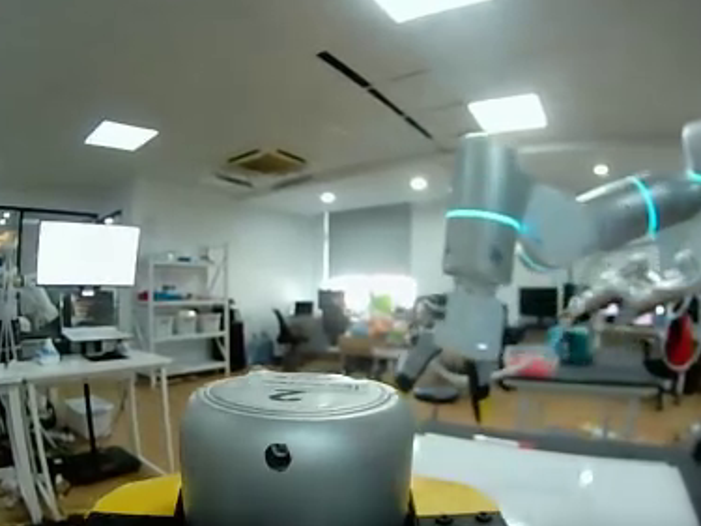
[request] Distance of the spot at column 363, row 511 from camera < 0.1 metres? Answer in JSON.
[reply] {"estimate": true}
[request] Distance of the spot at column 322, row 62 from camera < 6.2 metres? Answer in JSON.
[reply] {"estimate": true}
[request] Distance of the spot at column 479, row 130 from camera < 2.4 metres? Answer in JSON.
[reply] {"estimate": false}
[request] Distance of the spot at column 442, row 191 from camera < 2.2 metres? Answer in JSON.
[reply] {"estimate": false}
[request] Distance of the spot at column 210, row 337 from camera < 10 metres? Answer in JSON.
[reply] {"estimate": true}
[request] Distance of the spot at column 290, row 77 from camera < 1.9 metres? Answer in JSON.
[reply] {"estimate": false}
